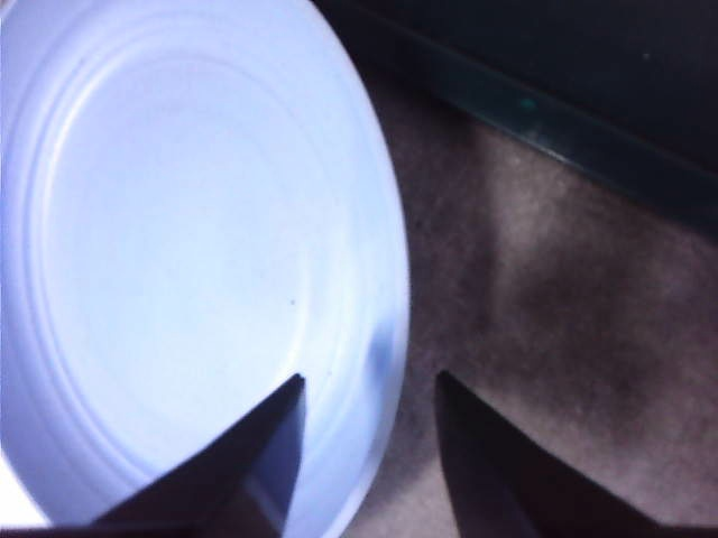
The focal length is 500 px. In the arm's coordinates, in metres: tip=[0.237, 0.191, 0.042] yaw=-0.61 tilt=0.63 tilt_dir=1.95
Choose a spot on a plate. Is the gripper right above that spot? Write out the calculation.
Plate: pixel (205, 241)
Spot straight below the gripper: (375, 387)
Error right in the image ≈ -0.063 m
Error up in the image ≈ 0.036 m
Image right, in the arm's axes = (cos(yaw), sin(yaw)) = (cos(-0.61), sin(-0.61)) = (0.820, -0.573)
Image up, in the arm's axes = (-sin(yaw), cos(yaw)) = (0.573, 0.820)
Move = error right * image right + error up * image up = -0.063 * (0.820, -0.573) + 0.036 * (0.573, 0.820) = (-0.031, 0.066) m
New position = tip + move = (0.237, 0.191) + (-0.031, 0.066) = (0.206, 0.257) m
Distance to move = sqrt((-0.031)^2 + 0.066^2) = 0.073 m
Lined up (within 0.02 m)? 0.073 >= 0.02, so no
